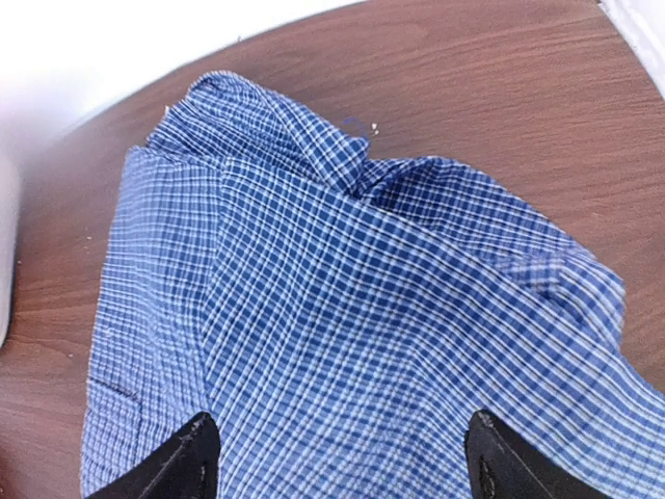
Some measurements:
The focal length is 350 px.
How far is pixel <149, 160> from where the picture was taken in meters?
0.197 m
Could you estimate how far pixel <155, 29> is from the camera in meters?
0.250 m
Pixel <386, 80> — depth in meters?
0.213 m
